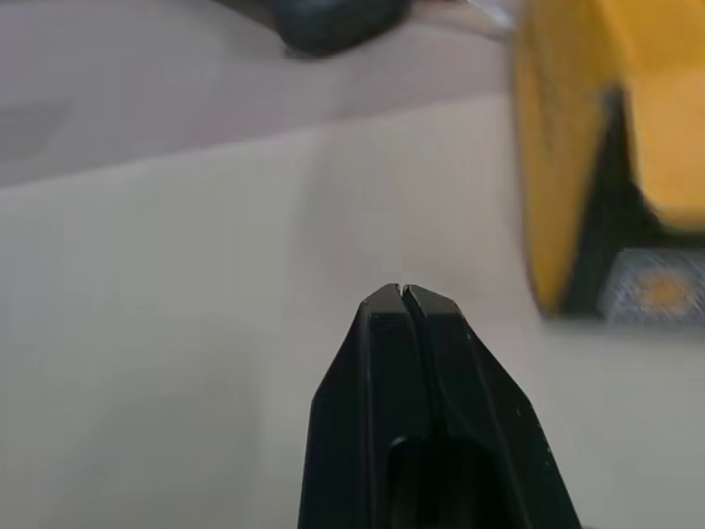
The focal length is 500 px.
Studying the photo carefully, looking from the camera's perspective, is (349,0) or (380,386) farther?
(349,0)

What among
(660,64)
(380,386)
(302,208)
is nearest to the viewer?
(380,386)

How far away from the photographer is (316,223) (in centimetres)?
18.0

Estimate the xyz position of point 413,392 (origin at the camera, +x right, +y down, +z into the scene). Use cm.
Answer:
(0.8, 1.7, 6.4)

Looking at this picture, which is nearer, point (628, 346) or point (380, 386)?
point (380, 386)

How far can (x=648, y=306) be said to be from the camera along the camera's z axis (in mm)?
125

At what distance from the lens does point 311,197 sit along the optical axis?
0.624ft

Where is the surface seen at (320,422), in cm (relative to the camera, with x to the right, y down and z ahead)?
(-0.4, 2.1, 6.5)

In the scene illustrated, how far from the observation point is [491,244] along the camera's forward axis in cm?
16.3

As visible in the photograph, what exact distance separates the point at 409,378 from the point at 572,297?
0.083m

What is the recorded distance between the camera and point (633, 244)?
11.1 centimetres

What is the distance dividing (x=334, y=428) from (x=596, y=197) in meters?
0.082

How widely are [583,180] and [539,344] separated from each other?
0.156ft

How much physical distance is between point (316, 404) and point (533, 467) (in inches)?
1.14

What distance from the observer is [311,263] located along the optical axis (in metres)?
0.166

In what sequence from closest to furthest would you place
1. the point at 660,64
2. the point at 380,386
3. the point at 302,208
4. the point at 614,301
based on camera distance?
the point at 380,386 < the point at 660,64 < the point at 614,301 < the point at 302,208

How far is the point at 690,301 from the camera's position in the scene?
12.1 centimetres

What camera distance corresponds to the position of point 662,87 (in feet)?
0.312

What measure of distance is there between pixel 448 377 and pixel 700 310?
0.094 meters

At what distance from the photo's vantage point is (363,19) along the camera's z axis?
26.0 cm

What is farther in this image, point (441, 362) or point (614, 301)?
point (614, 301)

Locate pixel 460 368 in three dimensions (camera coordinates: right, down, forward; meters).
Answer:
(0.015, 0.014, 0.068)

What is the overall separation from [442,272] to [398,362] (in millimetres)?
93
